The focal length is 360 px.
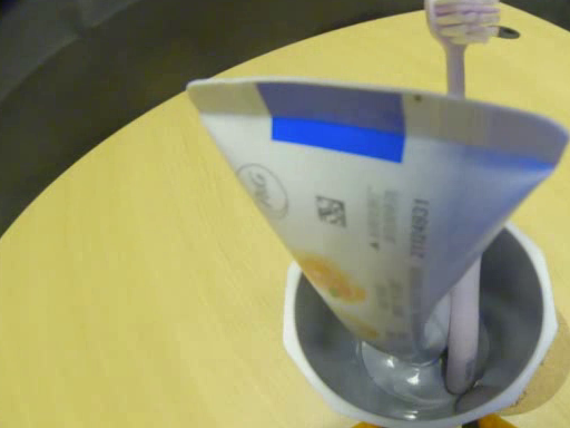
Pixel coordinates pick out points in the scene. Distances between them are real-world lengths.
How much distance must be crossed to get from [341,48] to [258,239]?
0.929ft

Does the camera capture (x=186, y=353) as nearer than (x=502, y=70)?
Yes

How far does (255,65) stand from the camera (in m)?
0.404

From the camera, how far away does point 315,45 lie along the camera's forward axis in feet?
1.318

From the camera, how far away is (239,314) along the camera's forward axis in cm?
22.0

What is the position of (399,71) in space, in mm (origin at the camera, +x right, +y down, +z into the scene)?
(100, -168, 327)

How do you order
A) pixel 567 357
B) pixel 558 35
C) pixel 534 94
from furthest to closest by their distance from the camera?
1. pixel 558 35
2. pixel 534 94
3. pixel 567 357

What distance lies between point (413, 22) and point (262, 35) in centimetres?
19.9

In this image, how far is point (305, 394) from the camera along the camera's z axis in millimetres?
180

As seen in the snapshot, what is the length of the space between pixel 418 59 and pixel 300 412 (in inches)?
14.89

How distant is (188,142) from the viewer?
1.120 feet

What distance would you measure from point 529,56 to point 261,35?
0.338 m

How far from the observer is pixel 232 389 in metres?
0.193

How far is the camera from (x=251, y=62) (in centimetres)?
41.2

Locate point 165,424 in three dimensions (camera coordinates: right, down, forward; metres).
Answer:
(-0.096, 0.144, 0.192)

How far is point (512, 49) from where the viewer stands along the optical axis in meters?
0.326

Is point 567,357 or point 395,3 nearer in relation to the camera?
point 567,357
